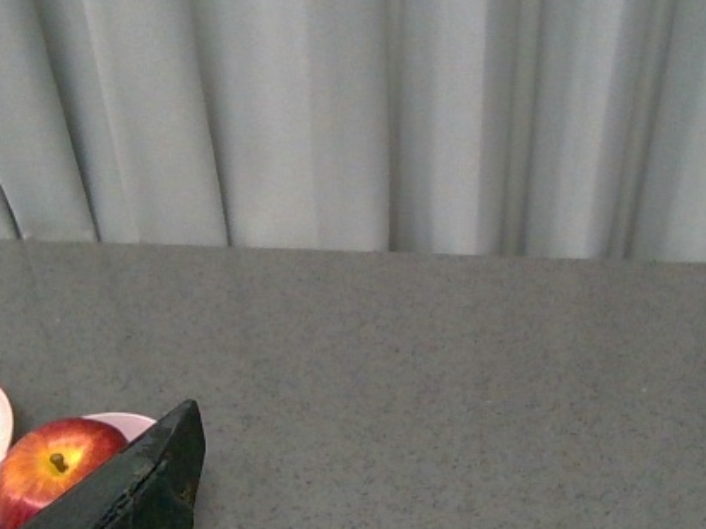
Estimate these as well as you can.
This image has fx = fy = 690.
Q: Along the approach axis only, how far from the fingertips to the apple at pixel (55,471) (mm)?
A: I'd say 179 mm.
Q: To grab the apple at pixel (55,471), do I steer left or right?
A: For the apple at pixel (55,471), it's left.
